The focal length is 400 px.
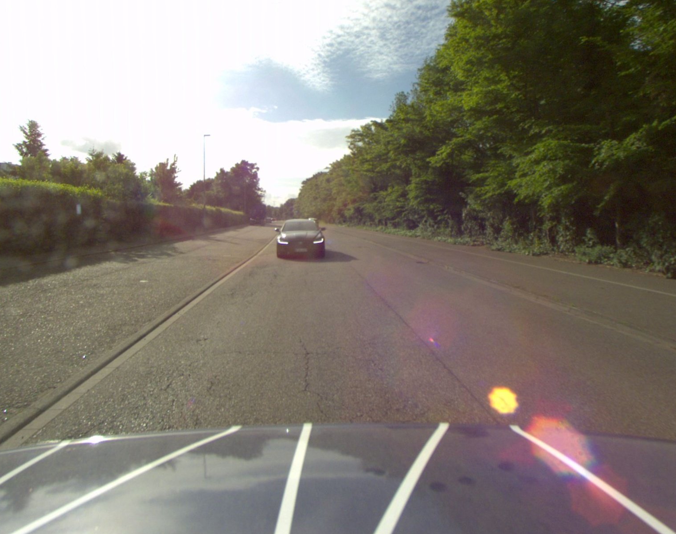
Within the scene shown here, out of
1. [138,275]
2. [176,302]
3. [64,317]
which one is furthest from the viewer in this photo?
[138,275]

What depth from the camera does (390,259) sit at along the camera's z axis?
14467 mm

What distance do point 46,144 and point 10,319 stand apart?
200ft

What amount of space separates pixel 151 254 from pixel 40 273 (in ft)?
18.7

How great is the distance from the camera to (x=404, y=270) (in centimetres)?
1151

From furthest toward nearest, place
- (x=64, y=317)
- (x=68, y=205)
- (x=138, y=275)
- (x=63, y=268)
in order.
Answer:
1. (x=68, y=205)
2. (x=63, y=268)
3. (x=138, y=275)
4. (x=64, y=317)

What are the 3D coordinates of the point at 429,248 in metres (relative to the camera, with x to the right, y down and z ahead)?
(3.98, -0.89, 18.44)

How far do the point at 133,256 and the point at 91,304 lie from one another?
821 centimetres

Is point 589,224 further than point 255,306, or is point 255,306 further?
point 589,224

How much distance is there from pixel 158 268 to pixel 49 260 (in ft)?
12.0

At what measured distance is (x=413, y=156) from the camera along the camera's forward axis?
25.8 m

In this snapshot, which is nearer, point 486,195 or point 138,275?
point 138,275

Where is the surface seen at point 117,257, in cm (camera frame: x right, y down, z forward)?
(-809, -35, 1418)

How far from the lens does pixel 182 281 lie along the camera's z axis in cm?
999

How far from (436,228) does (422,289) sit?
20.3 meters

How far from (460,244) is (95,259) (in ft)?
51.9

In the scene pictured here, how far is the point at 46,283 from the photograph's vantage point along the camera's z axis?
348 inches

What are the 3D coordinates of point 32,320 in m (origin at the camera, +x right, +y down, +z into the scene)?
(-4.75, 0.82, 6.02)

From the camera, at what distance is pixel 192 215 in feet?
106

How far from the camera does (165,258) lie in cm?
1489

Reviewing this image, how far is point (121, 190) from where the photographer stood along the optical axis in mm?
22974

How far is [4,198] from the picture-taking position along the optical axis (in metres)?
10.8

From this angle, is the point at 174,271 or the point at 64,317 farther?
the point at 174,271
